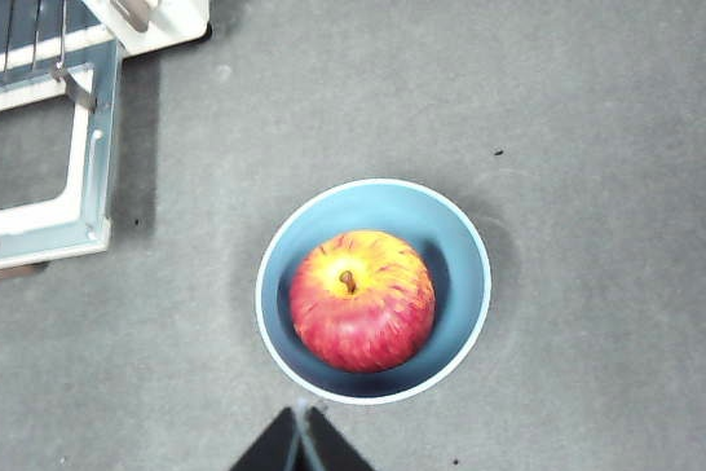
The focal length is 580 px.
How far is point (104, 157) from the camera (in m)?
0.40
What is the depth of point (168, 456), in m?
0.36
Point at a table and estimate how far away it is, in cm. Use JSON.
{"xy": [525, 130], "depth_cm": 35.9}
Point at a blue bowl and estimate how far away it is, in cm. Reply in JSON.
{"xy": [376, 205], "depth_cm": 32.6}
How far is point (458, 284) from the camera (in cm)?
31.1
